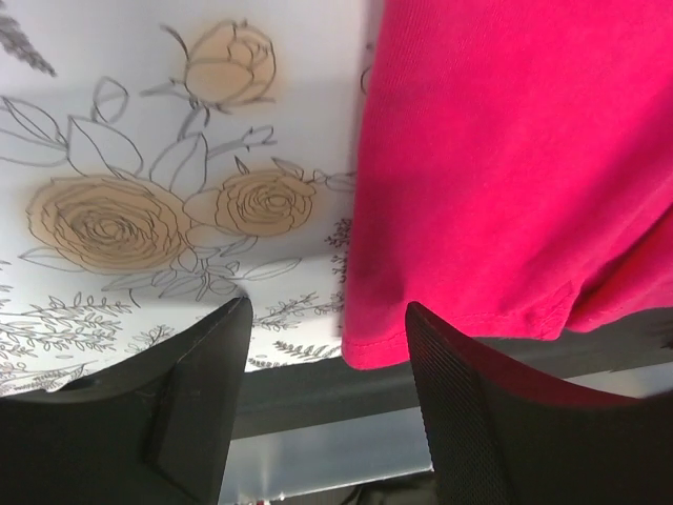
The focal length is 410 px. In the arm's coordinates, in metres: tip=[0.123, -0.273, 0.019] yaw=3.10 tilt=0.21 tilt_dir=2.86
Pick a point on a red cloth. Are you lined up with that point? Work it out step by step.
Red cloth: at (515, 194)
Where the gripper would land: (320, 290)
Gap right in the picture: about 0.056 m
Gap up in the picture: about 0.045 m
Picture right, in the arm's axes = (cos(yaw), sin(yaw)) = (cos(3.10), sin(3.10)) = (-0.999, 0.042)
Picture up, in the arm's axes = (-sin(yaw), cos(yaw)) = (-0.042, -0.999)
Move = gap right * picture right + gap up * picture up = 0.056 * (-0.999, 0.042) + 0.045 * (-0.042, -0.999) = (-0.058, -0.043) m
New position = tip + move = (0.123, -0.273) + (-0.058, -0.043) = (0.065, -0.316) m
Distance to move = sqrt((-0.058)^2 + (-0.043)^2) = 0.072 m
Lined up (within 0.02 m)? 0.072 >= 0.02, so no
